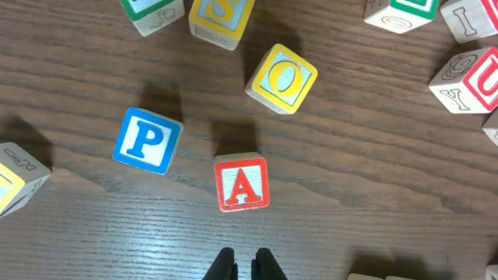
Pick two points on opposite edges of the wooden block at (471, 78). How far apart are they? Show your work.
Real span ≈ 4.2 cm
Edge pixels: (451, 58), (497, 104)
Apparent span = √((497 − 451)² + (104 − 58)²) = 65 px
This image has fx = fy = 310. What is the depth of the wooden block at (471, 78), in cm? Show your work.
Distance from the camera = focal length × real span / apparent span = 310 × 4.2 / 65 = 20.0 cm
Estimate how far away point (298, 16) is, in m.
0.199
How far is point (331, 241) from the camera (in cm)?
22.3
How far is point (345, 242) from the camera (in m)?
0.224
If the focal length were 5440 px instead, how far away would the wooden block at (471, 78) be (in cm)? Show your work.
Distance from the camera = focal length × real span / apparent span = 5440 × 4.2 / 65 = 351.5 cm
